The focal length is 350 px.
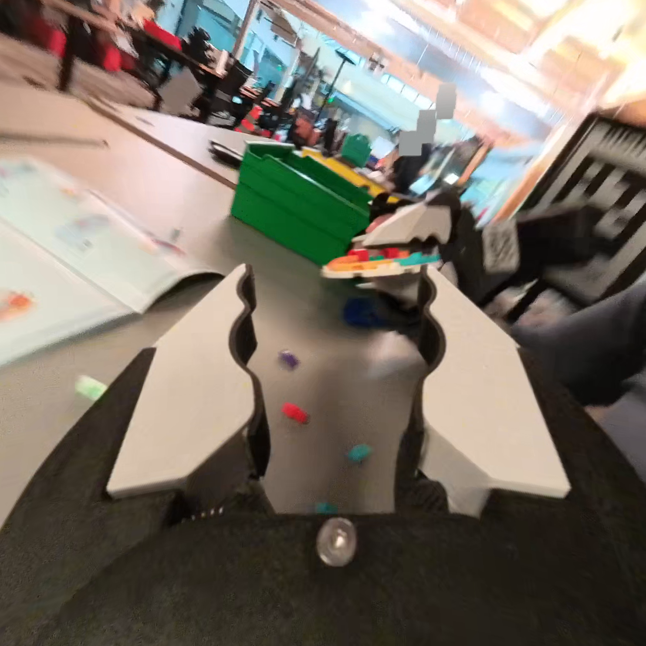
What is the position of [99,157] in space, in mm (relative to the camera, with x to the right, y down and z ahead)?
(-273, -208, 441)

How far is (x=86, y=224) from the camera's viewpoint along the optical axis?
0.881 ft

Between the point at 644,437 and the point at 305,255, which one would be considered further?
the point at 305,255

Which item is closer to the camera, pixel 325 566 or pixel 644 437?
pixel 325 566

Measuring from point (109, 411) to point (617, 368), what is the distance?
422mm

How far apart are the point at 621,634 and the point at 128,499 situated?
0.072 m

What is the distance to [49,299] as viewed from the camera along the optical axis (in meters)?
0.216

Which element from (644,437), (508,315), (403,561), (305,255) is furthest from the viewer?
(508,315)

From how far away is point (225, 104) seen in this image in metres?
4.191

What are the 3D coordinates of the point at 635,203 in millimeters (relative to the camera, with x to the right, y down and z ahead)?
(535, -206, 553)

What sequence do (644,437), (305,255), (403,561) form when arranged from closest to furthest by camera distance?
(403,561) < (644,437) < (305,255)

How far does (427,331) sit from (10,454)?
169 millimetres

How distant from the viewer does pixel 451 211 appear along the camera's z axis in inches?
9.93

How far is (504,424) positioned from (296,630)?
50 millimetres

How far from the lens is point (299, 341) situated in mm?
322

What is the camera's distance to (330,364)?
316 millimetres

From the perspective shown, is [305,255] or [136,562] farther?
[305,255]

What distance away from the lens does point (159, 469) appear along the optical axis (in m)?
0.067

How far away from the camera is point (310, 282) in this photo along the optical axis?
0.446 metres

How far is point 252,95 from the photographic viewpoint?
15.289 ft

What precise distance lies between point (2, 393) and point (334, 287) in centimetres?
35.3

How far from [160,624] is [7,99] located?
25.19 inches

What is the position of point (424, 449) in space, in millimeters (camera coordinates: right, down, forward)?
(22, 26, 73)
